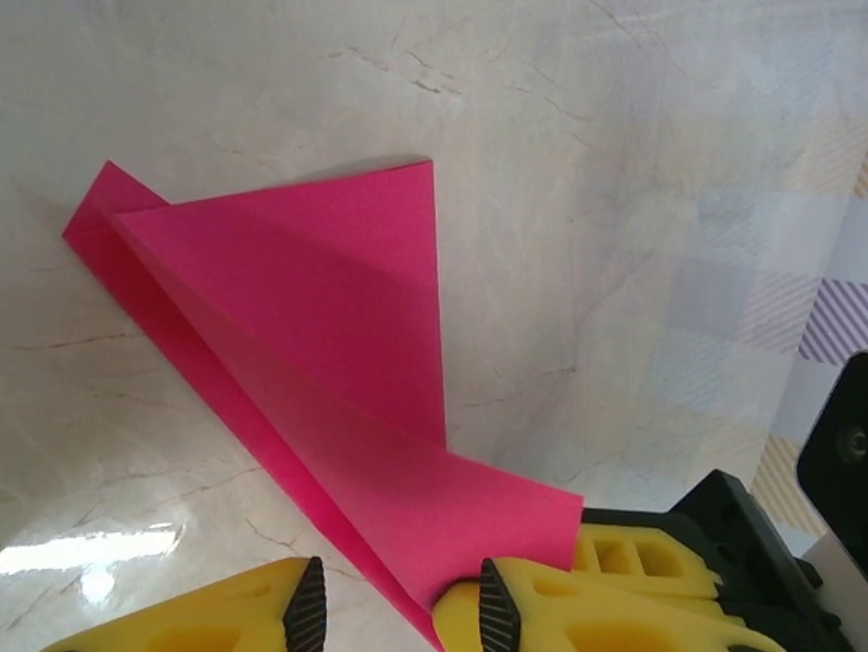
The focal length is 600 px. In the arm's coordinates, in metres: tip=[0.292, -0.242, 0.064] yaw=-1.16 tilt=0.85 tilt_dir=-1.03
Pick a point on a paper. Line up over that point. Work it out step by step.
Paper: at (289, 298)
Spot straight below the gripper: (233, 485)
Offset right in the image ≈ 0.016 m
Offset up in the image ≈ 0.037 m
Image right, in the arm's axes = (cos(yaw), sin(yaw)) = (cos(-1.16), sin(-1.16)) = (0.399, -0.917)
Image up, in the arm's axes = (-sin(yaw), cos(yaw)) = (0.917, 0.399)
Move = offset right × image right + offset up × image up = 0.016 × (0.399, -0.917) + 0.037 × (0.917, 0.399) = (0.040, 0.000) m
Target = tip + move = (0.292, -0.242) + (0.040, 0.000) = (0.332, -0.242) m
Distance to move = √(0.040² + 0.000²) = 0.040 m
Lined up before moving (within 0.02 m)? 0.040 ≥ 0.02, so no
